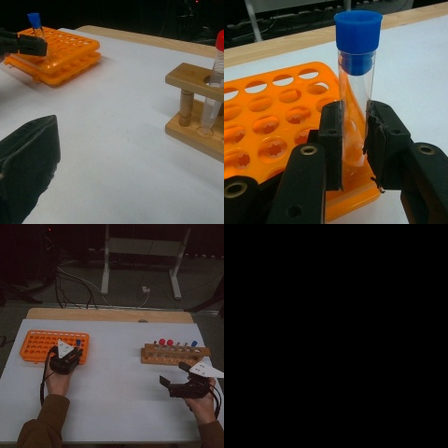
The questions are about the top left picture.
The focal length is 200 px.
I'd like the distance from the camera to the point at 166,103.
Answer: 0.296 metres
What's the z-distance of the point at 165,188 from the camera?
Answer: 0.199 metres
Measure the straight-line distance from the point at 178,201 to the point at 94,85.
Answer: 0.247 metres
